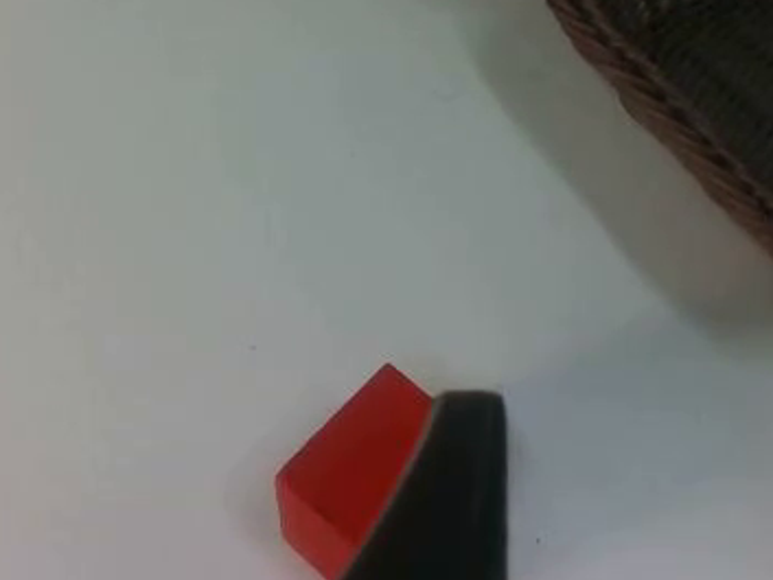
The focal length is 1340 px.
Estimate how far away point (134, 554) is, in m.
0.43
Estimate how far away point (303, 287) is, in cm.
49.2
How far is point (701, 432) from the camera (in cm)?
46.3
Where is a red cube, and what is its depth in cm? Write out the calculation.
Pixel: (340, 480)
Endpoints: (294, 548), (408, 377)
Size in pixels = √((408 − 294)² + (548 − 377)²) = 206 px
Real size ≈ 6.4 cm
Distance = focal length × real size / size in pixels = 1340 × 6.4 / 206 = 41.6 cm
